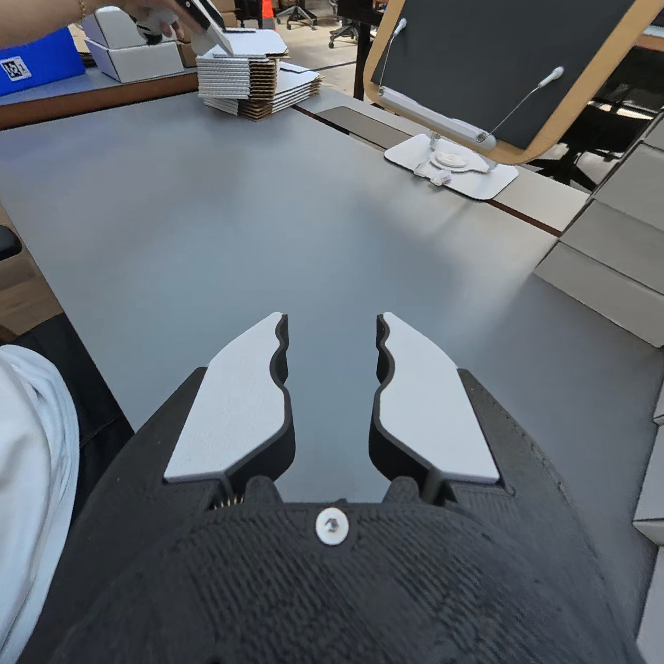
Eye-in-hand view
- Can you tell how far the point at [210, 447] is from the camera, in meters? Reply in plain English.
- The depth of the point at [210, 447] is 0.067 m.
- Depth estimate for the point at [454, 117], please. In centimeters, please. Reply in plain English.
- The point at [454, 117] is at a depth of 39.7 cm.
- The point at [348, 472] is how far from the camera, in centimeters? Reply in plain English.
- In camera coordinates, the point at [348, 472] has a depth of 23.0 cm.
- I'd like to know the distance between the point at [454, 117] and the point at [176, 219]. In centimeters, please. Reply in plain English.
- Measured in 3D, the distance from the point at [454, 117] to the point at [176, 219] is 42.6 cm.
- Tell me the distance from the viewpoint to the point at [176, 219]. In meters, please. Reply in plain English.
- The camera is separated from the point at [176, 219] by 0.405 m.
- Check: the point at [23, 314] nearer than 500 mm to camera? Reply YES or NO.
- NO.
